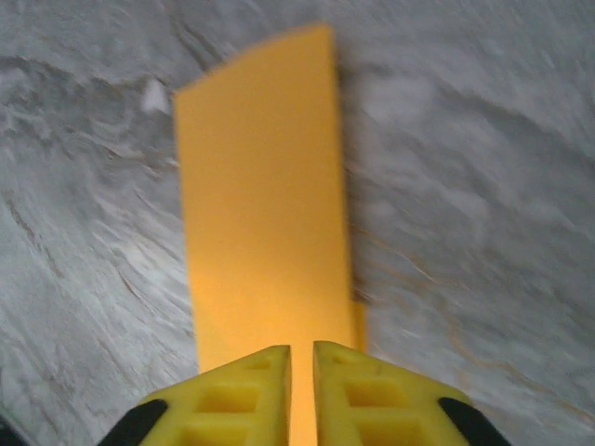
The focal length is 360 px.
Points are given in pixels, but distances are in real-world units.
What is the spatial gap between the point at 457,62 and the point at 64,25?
0.26 metres

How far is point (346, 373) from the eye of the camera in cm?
7.3

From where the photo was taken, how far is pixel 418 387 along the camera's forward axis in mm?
67

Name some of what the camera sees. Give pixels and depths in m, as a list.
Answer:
- paper [265, 195]: 0.155 m

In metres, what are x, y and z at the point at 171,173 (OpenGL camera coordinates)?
(-0.067, 0.026, -0.191)

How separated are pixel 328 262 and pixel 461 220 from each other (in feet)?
0.17

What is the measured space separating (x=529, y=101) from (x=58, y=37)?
286 millimetres

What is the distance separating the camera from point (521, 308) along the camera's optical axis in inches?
4.25

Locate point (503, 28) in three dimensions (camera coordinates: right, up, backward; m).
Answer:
(0.060, 0.057, -0.104)

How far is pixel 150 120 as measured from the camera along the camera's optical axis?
7.76 inches

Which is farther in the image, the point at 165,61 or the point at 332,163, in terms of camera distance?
the point at 165,61

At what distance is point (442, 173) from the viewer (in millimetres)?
117

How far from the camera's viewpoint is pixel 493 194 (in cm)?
11.0

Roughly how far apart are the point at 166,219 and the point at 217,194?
42mm

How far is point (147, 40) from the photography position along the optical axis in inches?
7.60

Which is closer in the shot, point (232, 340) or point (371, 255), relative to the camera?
point (371, 255)

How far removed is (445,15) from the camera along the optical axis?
0.370 feet
